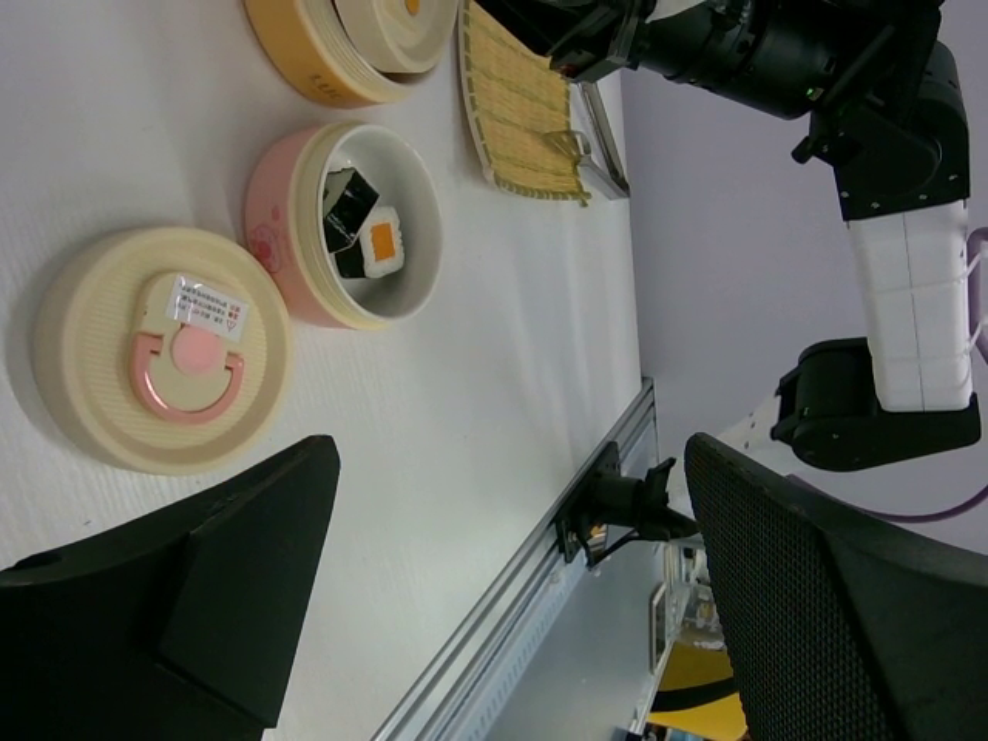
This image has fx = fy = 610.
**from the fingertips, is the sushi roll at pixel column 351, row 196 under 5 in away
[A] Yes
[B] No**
[B]

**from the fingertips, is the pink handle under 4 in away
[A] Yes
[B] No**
[B]

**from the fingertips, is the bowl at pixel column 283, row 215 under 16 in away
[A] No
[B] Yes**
[B]

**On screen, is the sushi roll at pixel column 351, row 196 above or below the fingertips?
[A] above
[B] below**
[A]

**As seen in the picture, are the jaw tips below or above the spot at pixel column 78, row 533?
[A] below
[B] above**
[B]

